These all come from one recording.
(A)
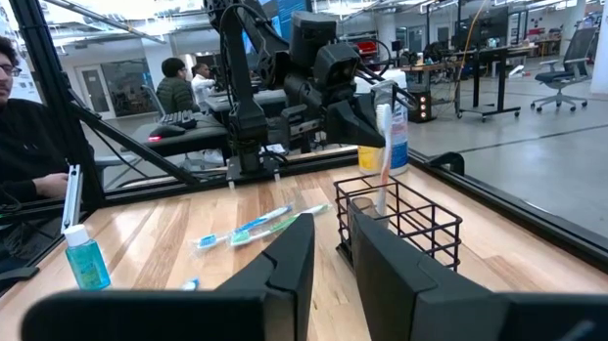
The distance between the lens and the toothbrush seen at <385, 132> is 1.2 feet.
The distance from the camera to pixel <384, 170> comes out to 1.3 feet.
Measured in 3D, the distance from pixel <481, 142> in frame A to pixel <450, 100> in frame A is 6.4 feet.
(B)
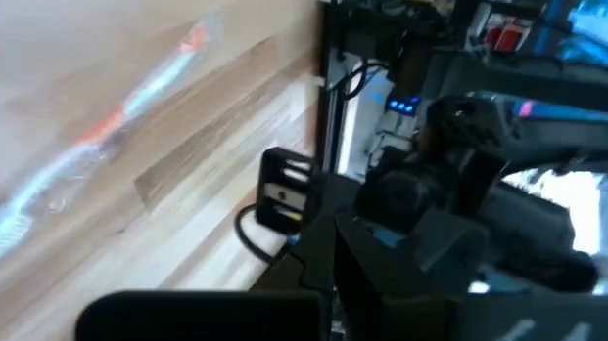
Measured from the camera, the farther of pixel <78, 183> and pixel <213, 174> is pixel <213, 174>.
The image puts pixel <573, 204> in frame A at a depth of 7.1 feet.
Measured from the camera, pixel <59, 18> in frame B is 0.5 feet away.
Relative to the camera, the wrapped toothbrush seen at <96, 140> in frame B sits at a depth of 0.6 feet.
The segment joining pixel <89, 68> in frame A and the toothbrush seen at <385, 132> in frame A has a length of 17.9 feet.
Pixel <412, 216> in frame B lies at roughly 0.6 feet from the camera.
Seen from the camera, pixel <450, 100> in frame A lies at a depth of 17.5 feet.
